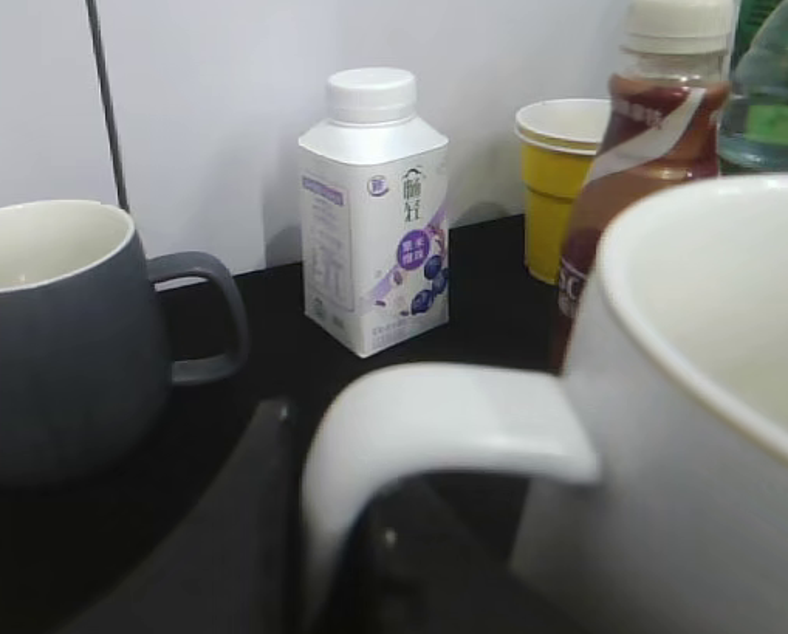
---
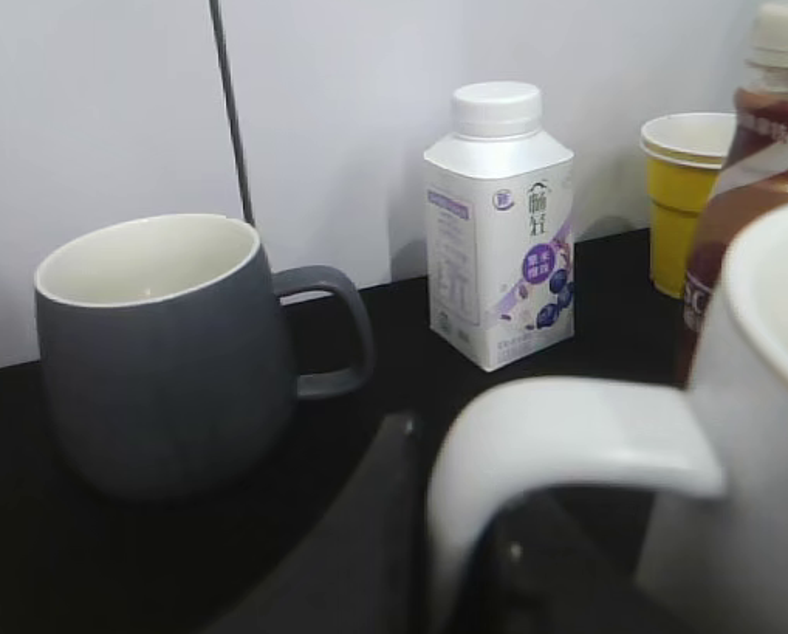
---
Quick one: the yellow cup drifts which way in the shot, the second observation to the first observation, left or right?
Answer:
left
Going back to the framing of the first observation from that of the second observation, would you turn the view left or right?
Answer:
right
